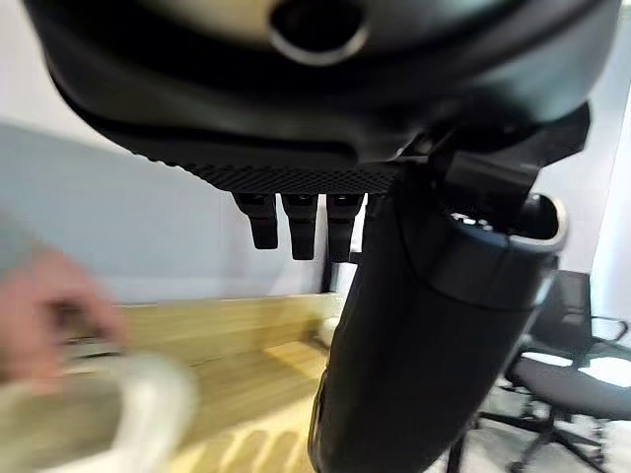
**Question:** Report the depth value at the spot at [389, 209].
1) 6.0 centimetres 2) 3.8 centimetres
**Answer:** 1) 6.0 centimetres

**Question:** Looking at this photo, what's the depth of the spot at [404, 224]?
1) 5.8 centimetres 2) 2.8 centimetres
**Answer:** 1) 5.8 centimetres

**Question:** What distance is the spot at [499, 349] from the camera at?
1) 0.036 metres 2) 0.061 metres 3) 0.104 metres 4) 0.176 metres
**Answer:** 2) 0.061 metres

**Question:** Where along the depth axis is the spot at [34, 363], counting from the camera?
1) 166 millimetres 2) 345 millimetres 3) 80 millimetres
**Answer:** 1) 166 millimetres

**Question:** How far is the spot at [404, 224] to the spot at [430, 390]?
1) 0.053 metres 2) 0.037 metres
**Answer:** 2) 0.037 metres

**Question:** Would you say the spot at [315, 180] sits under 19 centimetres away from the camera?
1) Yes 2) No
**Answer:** 1) Yes

